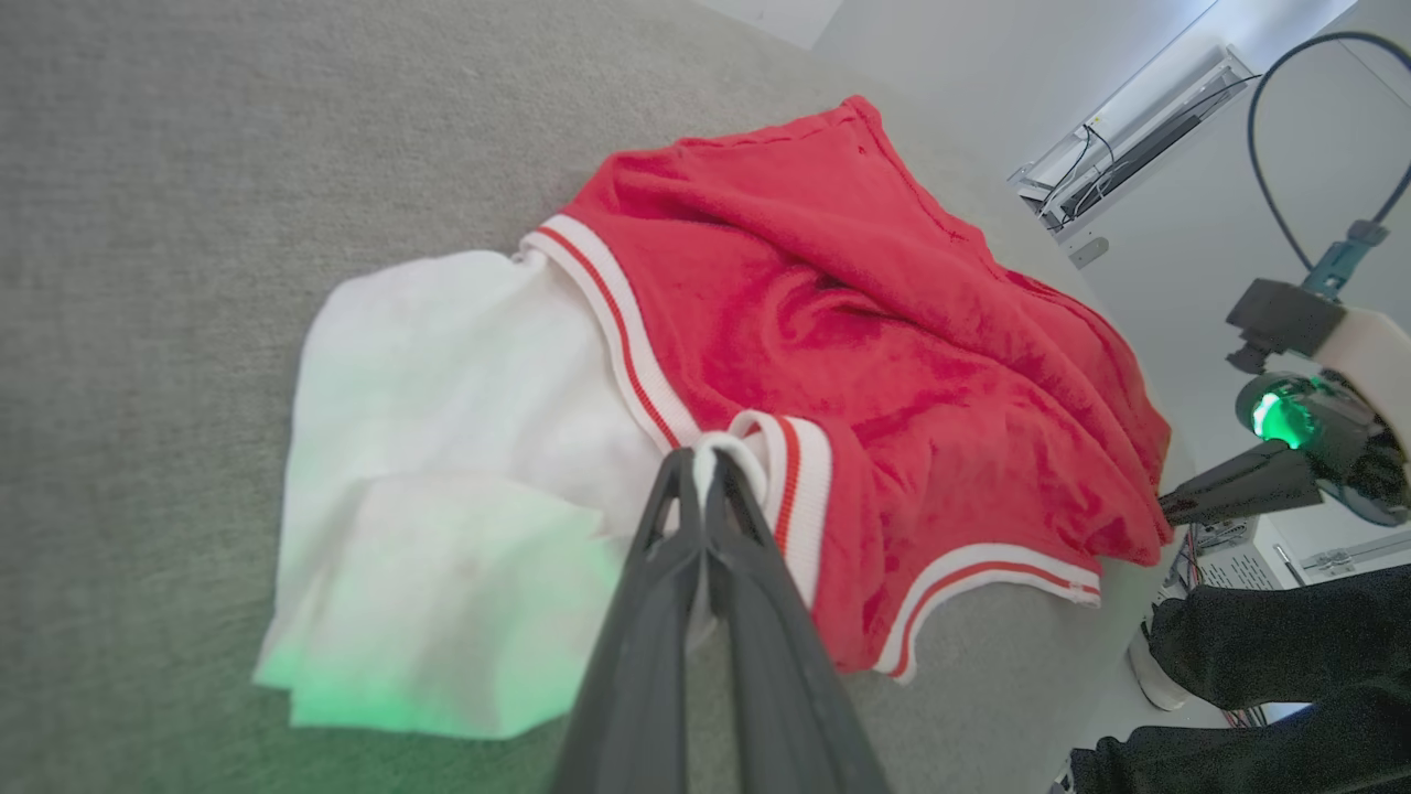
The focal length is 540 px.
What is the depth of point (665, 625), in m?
0.065
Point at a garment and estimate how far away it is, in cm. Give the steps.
Pixel: (800, 299)
Edges: (682, 141), (1055, 593)
Span in the image = sqrt((1055 - 682)**2 + (593 - 141)**2) = 586 px
Actual span ~ 23.5 cm
Distance from the camera = focal length * actual span / span in the image = 540 * 23.5 / 586 = 21.7 cm
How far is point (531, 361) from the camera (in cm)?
12.8
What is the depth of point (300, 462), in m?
0.100
